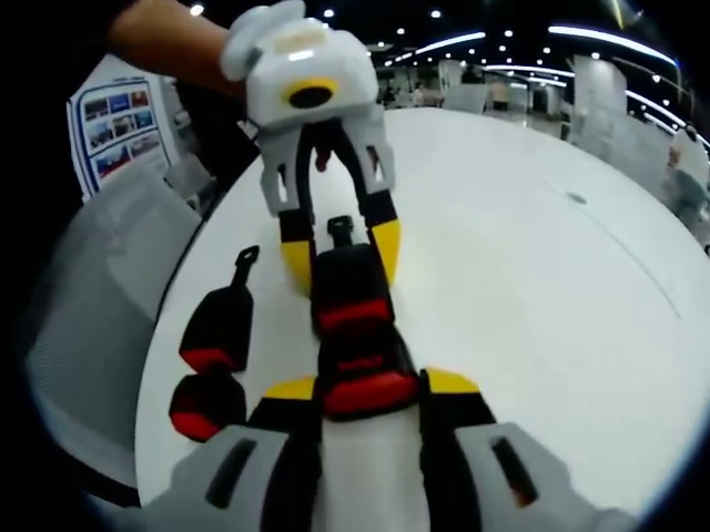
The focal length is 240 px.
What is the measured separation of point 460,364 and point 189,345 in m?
0.181

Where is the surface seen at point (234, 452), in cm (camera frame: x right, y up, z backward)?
(-3.9, -5.4, -4.6)

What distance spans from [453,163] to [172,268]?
50.2cm

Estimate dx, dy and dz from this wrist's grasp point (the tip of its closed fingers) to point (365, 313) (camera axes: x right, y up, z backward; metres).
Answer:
(-0.003, 0.037, -0.009)

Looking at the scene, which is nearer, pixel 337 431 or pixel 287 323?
pixel 337 431

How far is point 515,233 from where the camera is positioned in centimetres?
20.7

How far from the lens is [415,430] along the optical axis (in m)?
0.102

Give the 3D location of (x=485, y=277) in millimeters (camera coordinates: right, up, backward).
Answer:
(98, -5, -172)

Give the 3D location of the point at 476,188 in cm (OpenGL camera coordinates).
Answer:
(15.8, 11.6, -28.8)

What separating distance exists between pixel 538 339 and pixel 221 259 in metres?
0.330

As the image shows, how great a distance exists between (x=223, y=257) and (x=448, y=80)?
6.502m

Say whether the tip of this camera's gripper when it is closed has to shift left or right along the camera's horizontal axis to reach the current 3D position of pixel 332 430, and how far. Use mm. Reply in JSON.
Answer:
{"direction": "left", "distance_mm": 22}

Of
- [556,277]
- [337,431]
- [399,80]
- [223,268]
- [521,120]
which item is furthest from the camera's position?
[399,80]

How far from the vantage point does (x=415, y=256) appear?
20.3 cm

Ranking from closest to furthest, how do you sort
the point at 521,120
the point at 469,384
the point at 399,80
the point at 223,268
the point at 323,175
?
the point at 469,384 → the point at 223,268 → the point at 323,175 → the point at 521,120 → the point at 399,80

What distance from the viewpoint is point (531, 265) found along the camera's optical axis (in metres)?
0.171

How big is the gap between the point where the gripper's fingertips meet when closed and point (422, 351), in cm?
3.6

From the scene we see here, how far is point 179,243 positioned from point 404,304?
362 millimetres

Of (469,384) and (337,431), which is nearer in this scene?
(469,384)

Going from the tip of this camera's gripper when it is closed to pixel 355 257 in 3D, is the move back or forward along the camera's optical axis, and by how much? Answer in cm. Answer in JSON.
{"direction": "forward", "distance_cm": 4.2}

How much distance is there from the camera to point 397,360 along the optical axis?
0.107 m

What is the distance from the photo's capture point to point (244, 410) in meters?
0.115

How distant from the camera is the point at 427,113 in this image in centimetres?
101.5

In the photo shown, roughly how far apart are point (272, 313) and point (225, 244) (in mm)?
167

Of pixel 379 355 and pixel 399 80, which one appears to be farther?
pixel 399 80

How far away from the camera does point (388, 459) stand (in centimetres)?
9.2

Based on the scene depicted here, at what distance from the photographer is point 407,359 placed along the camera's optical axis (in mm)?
111
